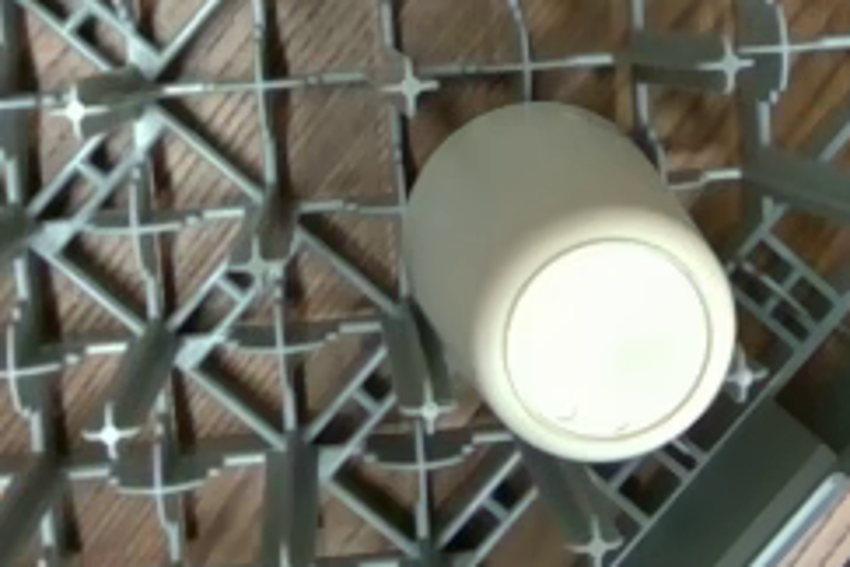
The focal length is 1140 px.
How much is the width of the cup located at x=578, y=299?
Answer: approximately 6.1 cm
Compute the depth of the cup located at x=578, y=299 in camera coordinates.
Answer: approximately 24.2 cm
